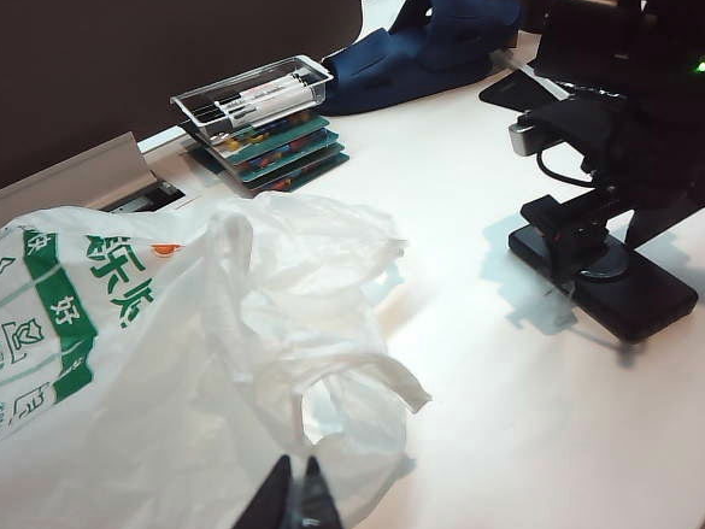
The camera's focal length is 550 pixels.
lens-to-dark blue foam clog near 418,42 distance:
720 millimetres
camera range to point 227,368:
261 millimetres
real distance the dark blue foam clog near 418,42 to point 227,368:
590 millimetres
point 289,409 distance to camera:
246 millimetres
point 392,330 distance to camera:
445 millimetres
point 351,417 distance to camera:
338 millimetres
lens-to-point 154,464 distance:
276 millimetres
